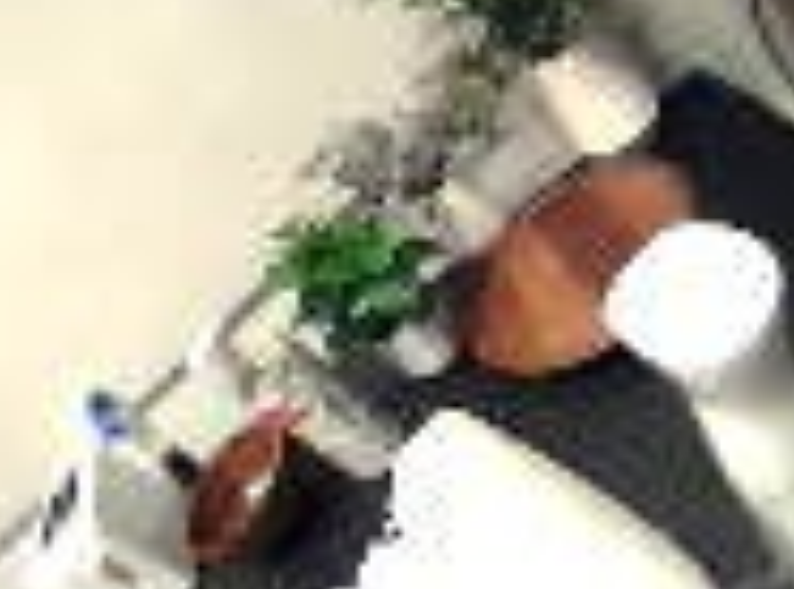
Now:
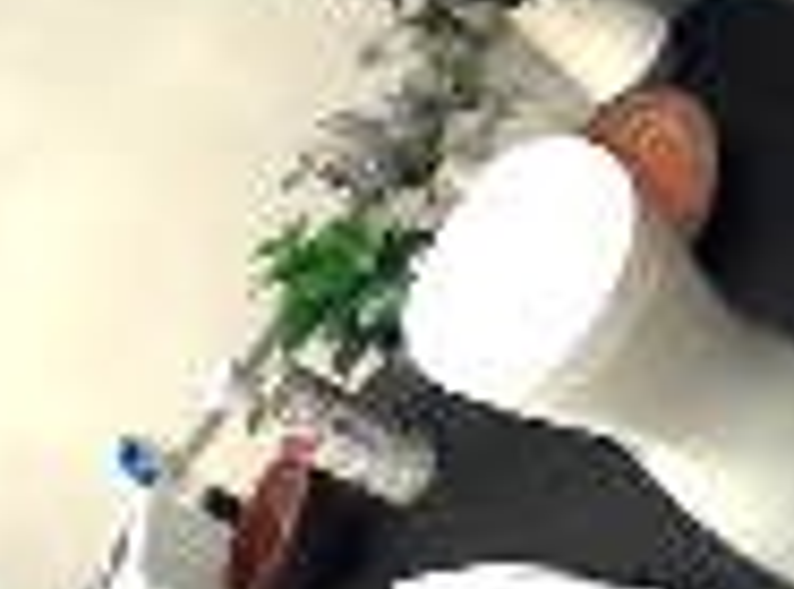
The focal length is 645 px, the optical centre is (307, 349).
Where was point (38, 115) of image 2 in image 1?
[59, 61]
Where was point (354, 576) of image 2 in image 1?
[299, 547]
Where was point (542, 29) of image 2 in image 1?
[556, 85]
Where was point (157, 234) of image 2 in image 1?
[152, 198]
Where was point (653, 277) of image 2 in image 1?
[779, 312]
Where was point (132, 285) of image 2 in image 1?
[114, 243]
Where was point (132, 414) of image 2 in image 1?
[84, 368]
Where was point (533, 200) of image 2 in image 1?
[713, 259]
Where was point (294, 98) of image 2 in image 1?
[313, 96]
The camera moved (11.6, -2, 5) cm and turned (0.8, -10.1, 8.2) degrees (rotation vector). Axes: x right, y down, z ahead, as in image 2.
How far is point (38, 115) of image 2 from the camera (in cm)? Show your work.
Match in image 1: (59, 61)
Lens distortion: too large to triangulate
Depth by eye: about 77.4 cm
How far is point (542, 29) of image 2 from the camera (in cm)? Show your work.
Match in image 1: (556, 85)
Lens distortion: too large to triangulate
Depth by eye: about 53.3 cm
